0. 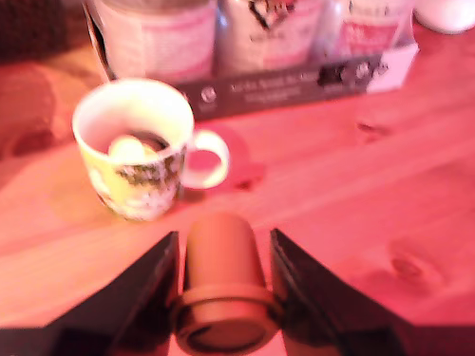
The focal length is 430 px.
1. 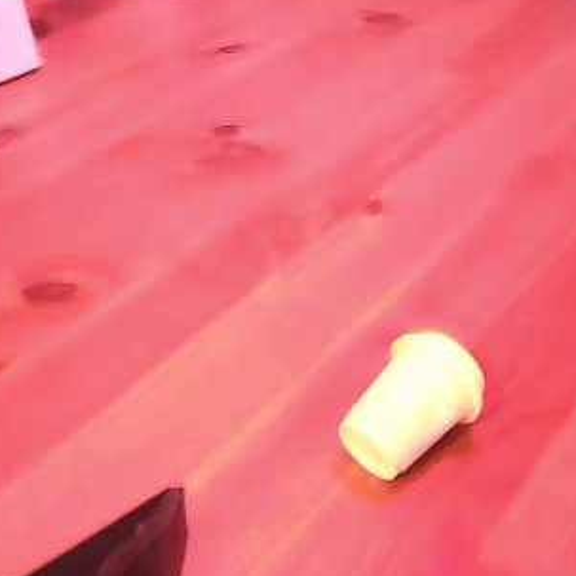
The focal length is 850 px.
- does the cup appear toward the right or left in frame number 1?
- Right
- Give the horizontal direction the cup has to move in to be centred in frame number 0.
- Right
